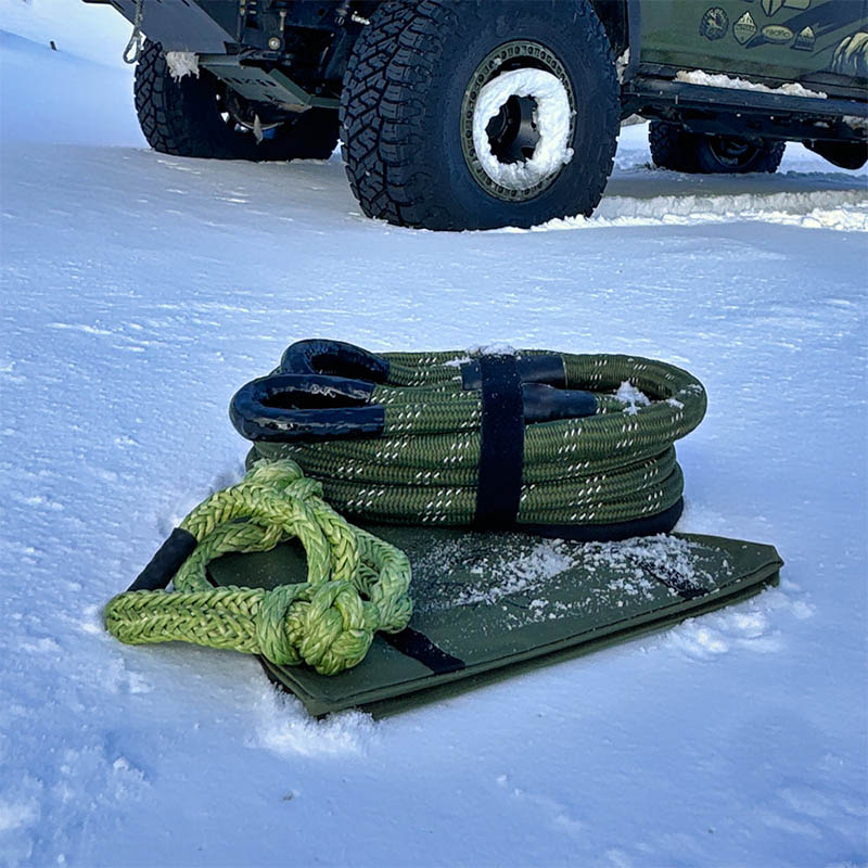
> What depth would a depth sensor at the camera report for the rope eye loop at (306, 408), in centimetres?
about 192 cm
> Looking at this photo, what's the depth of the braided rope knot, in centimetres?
about 158 cm
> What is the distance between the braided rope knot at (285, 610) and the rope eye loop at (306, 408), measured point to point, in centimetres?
about 40 cm
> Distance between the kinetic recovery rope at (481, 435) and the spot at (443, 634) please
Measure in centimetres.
about 28 cm
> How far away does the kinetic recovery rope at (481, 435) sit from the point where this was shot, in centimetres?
about 185 cm
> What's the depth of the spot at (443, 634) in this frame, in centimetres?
about 165 cm
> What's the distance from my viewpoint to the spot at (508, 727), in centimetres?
about 155 cm
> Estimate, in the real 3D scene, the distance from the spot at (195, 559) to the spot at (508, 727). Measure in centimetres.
about 40 cm
